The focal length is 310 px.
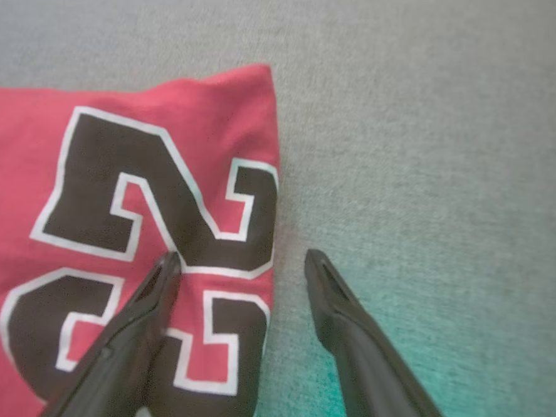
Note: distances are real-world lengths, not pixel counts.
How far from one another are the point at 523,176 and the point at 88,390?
160 mm

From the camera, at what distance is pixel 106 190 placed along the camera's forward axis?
0.089 m

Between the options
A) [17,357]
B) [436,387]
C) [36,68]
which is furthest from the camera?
[36,68]

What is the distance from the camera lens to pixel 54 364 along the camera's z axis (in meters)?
0.071

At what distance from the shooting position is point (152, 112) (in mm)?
94

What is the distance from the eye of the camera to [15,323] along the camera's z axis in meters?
0.071

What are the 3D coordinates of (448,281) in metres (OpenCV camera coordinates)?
(0.057, 0.025, 0.109)

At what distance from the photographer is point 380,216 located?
121mm

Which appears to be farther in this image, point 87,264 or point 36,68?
point 36,68

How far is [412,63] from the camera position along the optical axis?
16.7cm

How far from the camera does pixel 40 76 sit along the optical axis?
0.571ft

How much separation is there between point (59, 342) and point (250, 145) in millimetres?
84

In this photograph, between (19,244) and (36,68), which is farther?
(36,68)

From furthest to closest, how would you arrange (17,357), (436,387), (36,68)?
(36,68) → (436,387) → (17,357)

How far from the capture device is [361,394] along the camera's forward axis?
0.064 m

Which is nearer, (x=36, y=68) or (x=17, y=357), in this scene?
(x=17, y=357)

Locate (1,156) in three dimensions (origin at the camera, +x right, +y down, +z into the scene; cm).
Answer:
(-8.7, -1.7, 8.7)

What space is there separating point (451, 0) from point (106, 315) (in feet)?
0.828

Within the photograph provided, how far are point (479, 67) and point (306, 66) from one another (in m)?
0.083

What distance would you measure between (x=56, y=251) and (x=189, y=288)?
40mm

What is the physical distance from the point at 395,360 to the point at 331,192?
0.229ft

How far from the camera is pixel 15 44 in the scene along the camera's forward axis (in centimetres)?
20.0

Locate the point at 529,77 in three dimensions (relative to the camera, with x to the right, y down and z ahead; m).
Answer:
(0.119, -0.062, 0.163)
